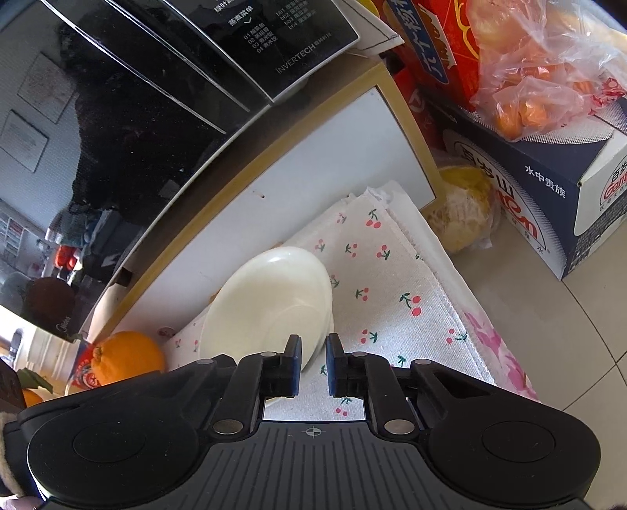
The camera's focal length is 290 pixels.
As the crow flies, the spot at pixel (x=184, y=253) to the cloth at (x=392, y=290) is 0.22 meters.
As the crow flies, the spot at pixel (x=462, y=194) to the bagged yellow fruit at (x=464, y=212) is 0.03 meters.
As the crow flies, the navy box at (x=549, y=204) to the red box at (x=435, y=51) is 0.25 meters.
